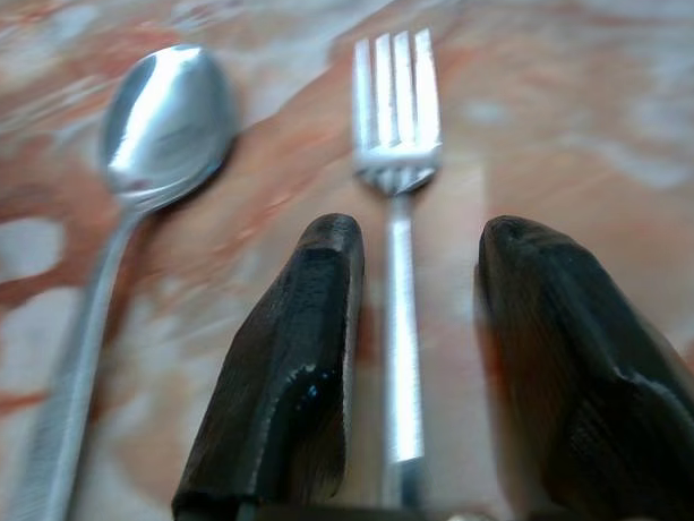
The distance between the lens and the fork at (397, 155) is 0.122 metres.
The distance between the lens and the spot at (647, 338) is 0.062 metres.
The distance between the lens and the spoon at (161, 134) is 0.125 metres.
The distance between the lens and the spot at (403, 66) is 0.145 metres.
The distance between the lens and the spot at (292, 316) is 0.072 metres.
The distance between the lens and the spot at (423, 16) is 0.161 metres.
